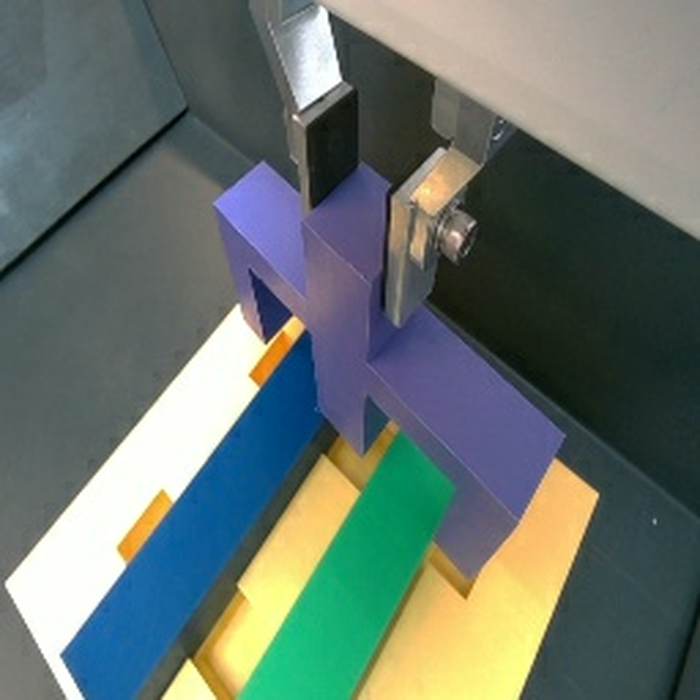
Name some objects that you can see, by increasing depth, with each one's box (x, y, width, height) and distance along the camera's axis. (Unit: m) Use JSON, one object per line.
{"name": "green block", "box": [241, 435, 213, 265], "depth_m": 0.186}
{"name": "blue block", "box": [63, 336, 260, 364], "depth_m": 0.194}

